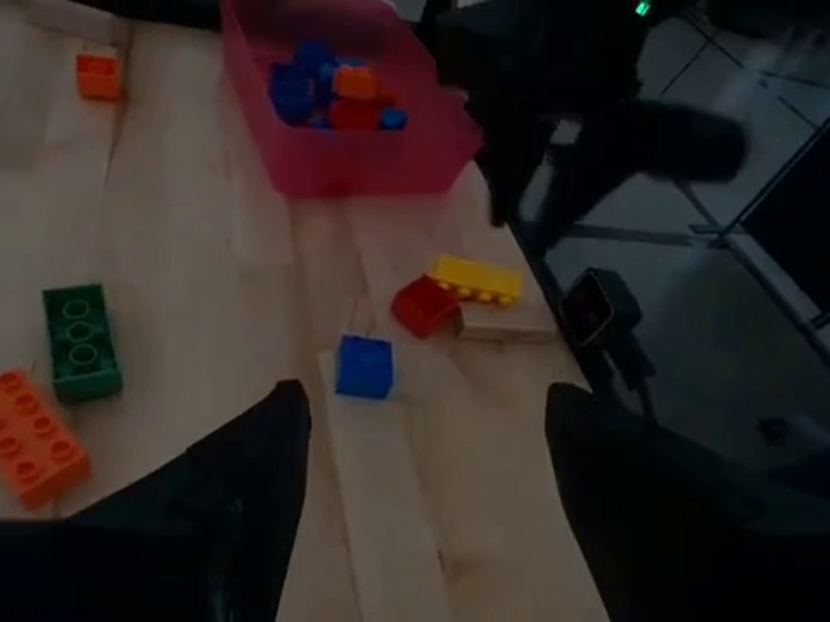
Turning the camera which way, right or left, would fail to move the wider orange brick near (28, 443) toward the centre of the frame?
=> Right
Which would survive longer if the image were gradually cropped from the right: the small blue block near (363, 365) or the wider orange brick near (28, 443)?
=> The wider orange brick
